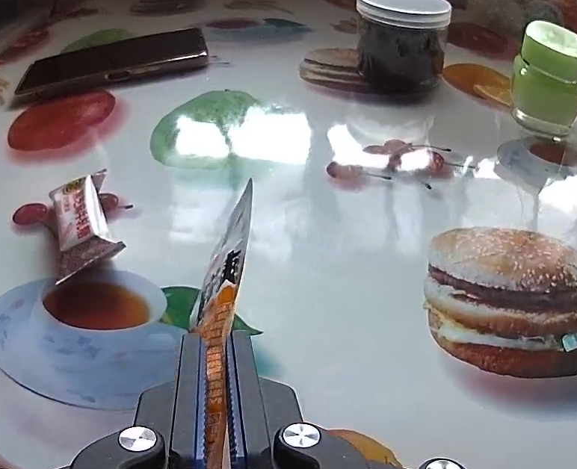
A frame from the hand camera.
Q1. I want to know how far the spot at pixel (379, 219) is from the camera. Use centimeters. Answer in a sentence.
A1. The z-distance from the camera to the spot at pixel (379, 219) is 22.0 cm.

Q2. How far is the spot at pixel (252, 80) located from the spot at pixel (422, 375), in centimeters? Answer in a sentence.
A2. Going straight from the spot at pixel (252, 80) to the spot at pixel (422, 375) covers 24.1 cm.

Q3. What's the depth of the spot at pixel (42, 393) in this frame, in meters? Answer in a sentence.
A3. In camera coordinates, the spot at pixel (42, 393) has a depth of 0.152 m.

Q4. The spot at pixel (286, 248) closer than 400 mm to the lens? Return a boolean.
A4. True

